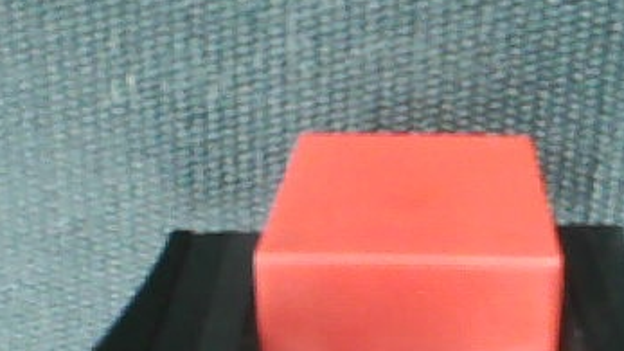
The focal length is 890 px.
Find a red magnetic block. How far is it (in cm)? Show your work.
Position in the image: (409, 258)
Edge pixels: (257, 318), (557, 321)
Span in pixels = √((557 − 257)² + (321 − 318)²) = 300 px
Physical span ≈ 3.3 cm
Depth = focal length × physical span / span in pixels = 890 × 3.3 / 300 = 9.8 cm
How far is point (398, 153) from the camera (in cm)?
12.2
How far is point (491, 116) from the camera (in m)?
0.132
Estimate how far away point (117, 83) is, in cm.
13.3
